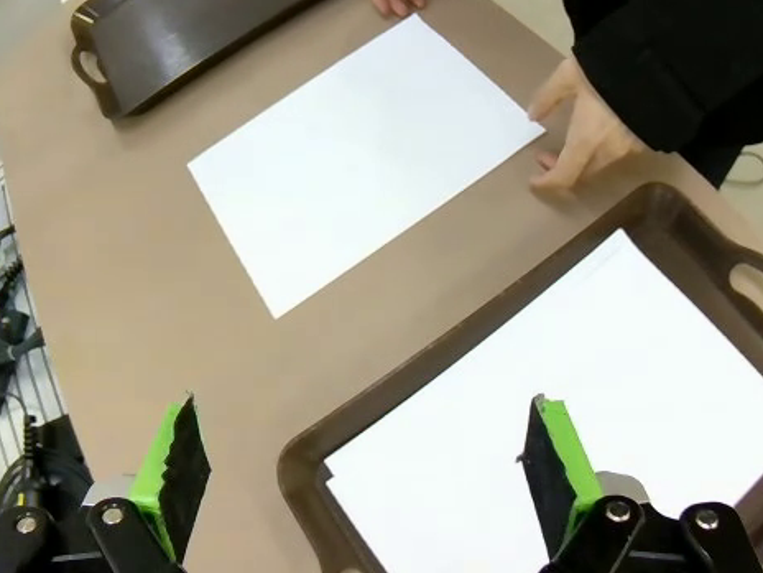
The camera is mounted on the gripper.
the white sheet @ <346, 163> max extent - 29 centimetres
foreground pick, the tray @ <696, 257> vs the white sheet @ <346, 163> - the tray
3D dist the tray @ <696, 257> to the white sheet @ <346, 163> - 32 centimetres
